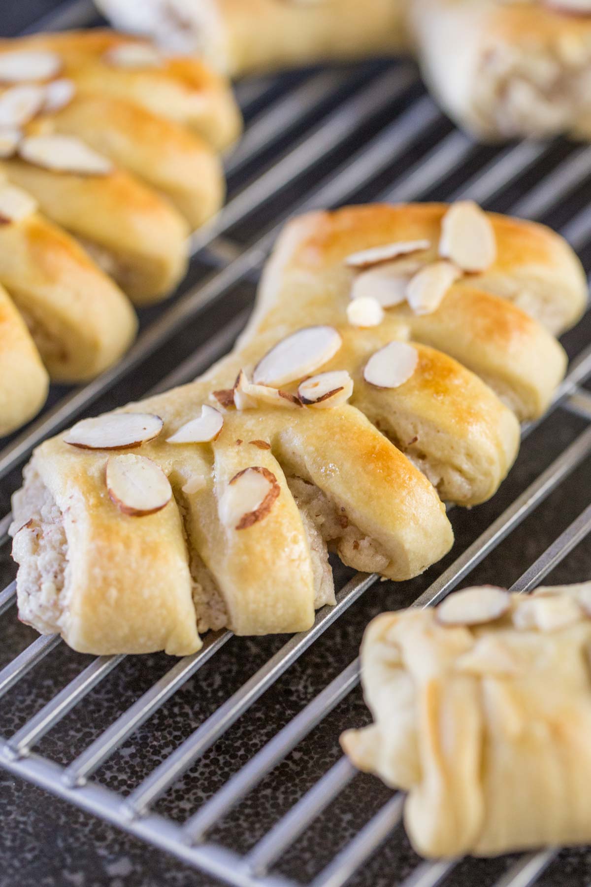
Query: How far into the scene is the toasted almond slice located at (x=114, y=431), counting from the camera, in m?
Result: 0.289 metres
Query: Depth reading at the golden brown pastry located at (x=296, y=438), in m?
Result: 0.285 metres
Query: Which is the far one, point (x=218, y=104) or point (x=443, y=652)?
Result: point (x=218, y=104)
Query: Along the viewing direction, how far away is point (x=585, y=335), in m?
Result: 0.360 metres
